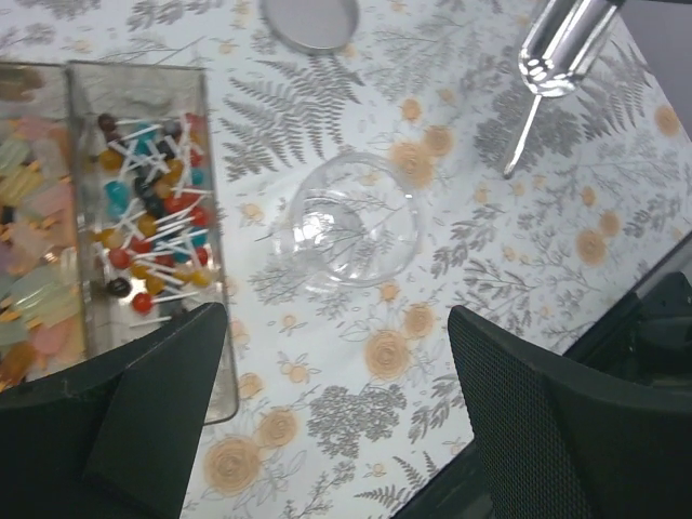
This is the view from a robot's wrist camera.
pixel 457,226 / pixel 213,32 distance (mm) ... 272
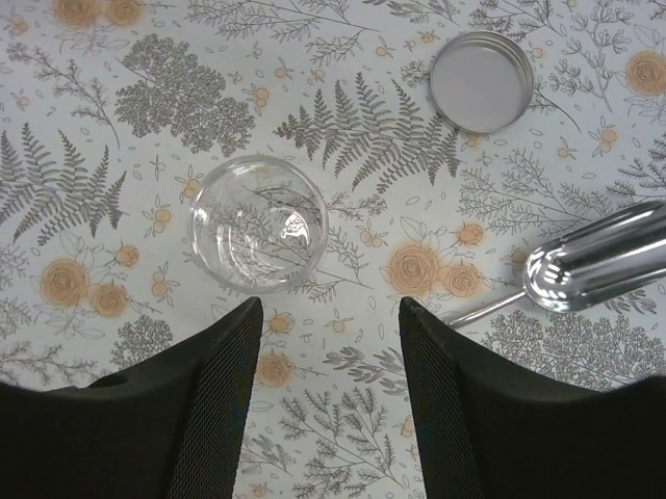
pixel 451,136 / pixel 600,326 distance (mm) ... 202
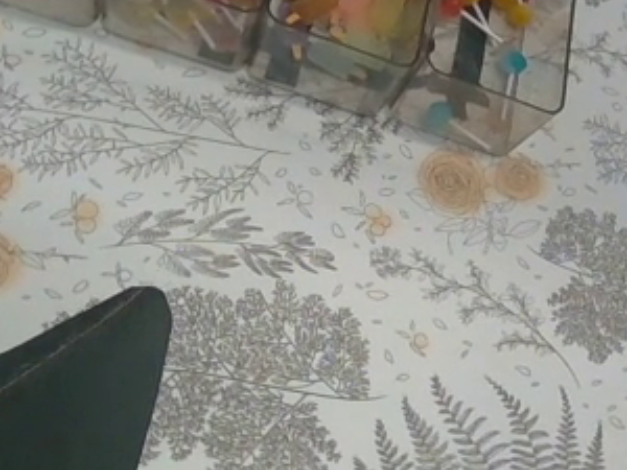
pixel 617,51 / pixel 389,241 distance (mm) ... 213
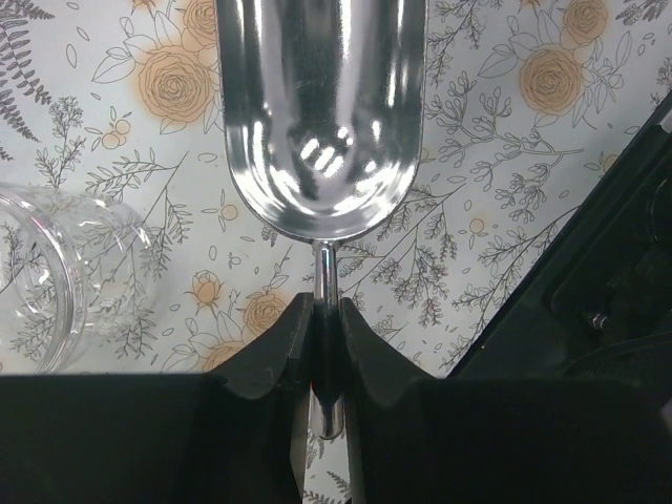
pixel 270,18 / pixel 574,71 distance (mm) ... 217
